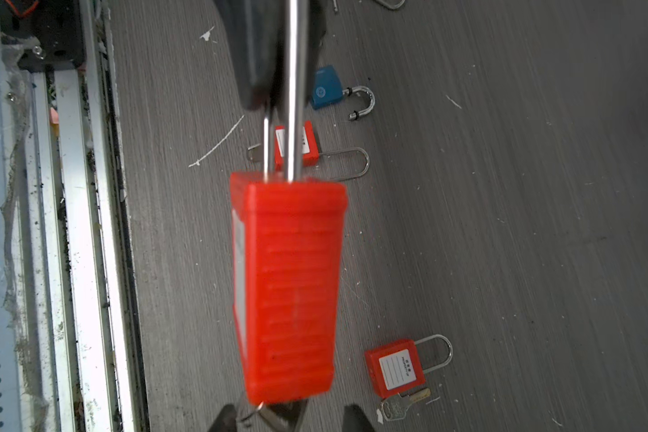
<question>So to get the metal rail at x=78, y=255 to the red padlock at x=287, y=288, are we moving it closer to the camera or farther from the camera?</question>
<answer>closer</answer>
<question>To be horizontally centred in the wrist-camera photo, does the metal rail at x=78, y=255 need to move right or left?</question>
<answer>right</answer>
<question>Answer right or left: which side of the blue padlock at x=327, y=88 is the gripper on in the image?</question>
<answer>left</answer>
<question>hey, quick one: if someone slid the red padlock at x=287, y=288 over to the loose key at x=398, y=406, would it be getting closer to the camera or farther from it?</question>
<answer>farther</answer>
